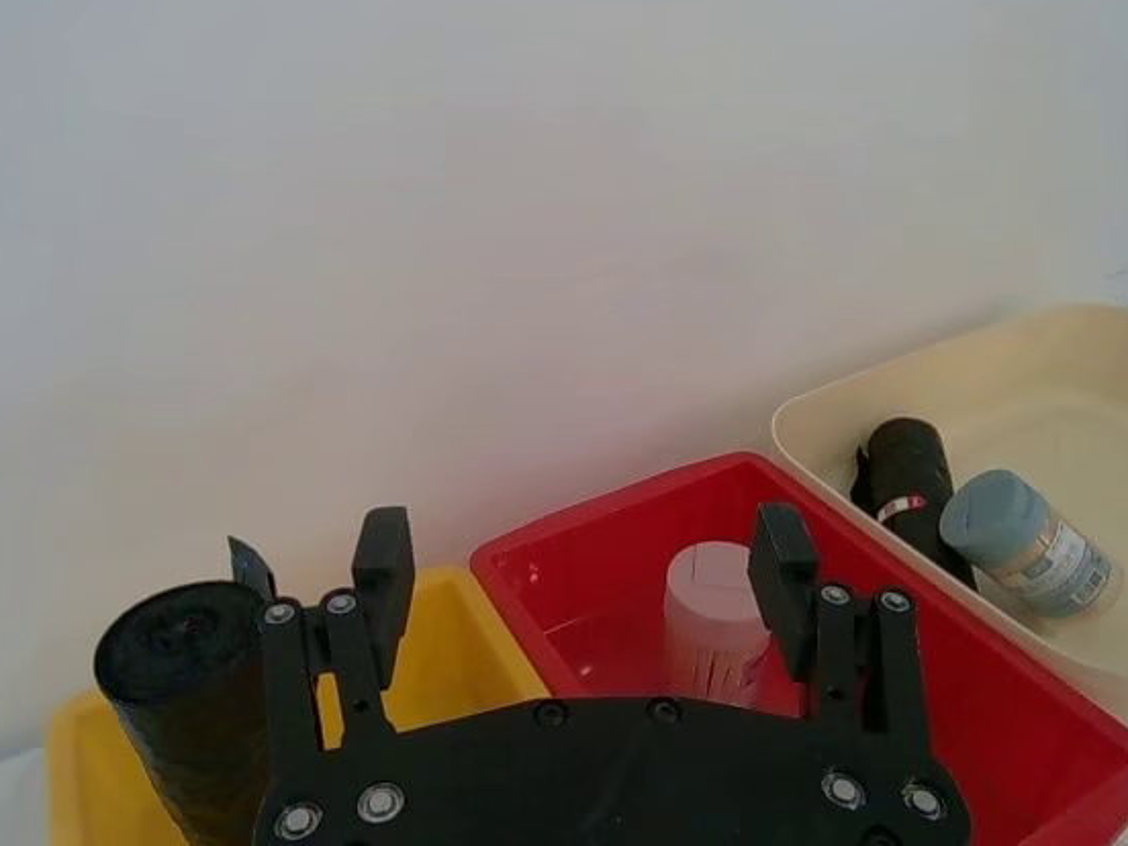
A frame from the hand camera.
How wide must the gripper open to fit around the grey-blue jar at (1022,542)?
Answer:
~5.2 cm.
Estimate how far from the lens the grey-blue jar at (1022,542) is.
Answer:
~43.6 cm.
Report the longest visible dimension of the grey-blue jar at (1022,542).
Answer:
~10.4 cm.
